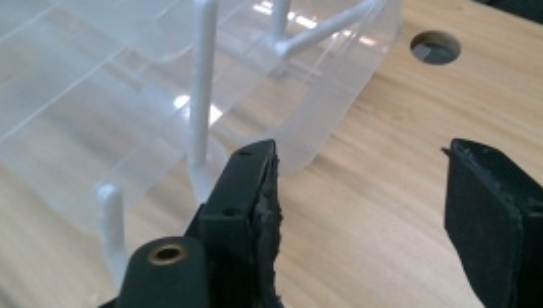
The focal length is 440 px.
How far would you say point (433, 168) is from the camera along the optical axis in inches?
13.77

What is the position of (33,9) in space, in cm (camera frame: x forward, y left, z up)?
(37.1, 18.6, 11.5)

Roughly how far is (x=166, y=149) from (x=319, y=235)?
5.28 inches

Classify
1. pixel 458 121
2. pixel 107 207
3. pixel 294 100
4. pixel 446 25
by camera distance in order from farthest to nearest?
pixel 446 25, pixel 294 100, pixel 458 121, pixel 107 207

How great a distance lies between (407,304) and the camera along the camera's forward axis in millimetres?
296

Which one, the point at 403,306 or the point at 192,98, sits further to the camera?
the point at 403,306

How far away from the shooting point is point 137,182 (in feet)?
0.86

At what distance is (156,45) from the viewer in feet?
0.70

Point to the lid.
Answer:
(147, 11)

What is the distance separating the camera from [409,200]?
33.8 centimetres

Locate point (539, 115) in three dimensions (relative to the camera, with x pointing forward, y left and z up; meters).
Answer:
(0.360, -0.234, 0.034)

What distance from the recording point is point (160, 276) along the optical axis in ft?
0.22

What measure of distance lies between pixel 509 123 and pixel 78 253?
367 mm

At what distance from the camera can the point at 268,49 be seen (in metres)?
0.26

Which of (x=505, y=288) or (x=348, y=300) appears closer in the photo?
(x=505, y=288)

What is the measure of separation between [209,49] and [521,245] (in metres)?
0.17

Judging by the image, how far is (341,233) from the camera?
13.10 inches

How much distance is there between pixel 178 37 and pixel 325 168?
0.19 metres
